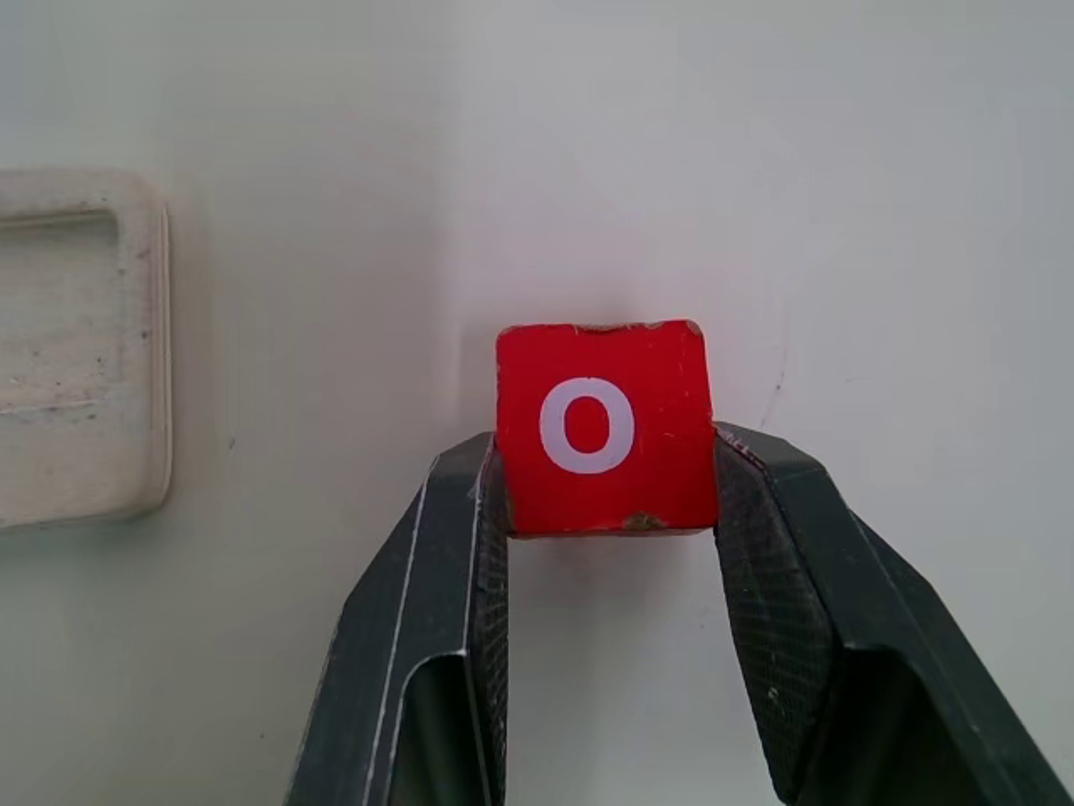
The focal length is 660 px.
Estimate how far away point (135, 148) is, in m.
0.111
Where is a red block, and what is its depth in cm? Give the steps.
Pixel: (603, 429)
Edges: (497, 431), (711, 425)
Span in the image = sqrt((711 - 497)^2 + (431 - 425)^2) = 214 px
Actual span ≈ 3.1 cm
Depth = focal length * actual span / span in the image = 660 * 3.1 / 214 = 9.6 cm
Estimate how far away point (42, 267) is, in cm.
10.5
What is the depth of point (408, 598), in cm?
6.4
